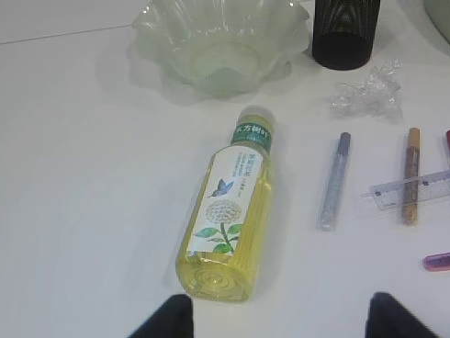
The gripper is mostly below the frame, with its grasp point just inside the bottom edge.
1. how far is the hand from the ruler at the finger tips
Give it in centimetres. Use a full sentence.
Right now, the ruler is 37.8 cm from the gripper tips.
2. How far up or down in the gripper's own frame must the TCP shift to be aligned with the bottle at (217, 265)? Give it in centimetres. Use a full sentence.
For the arm to point straight at the bottle at (217, 265), its up/down shift in the end effector's frame is 9.5 cm down.
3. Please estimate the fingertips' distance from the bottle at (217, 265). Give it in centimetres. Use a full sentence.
The distance separating the bottle at (217, 265) from the fingertips is 23.1 cm.
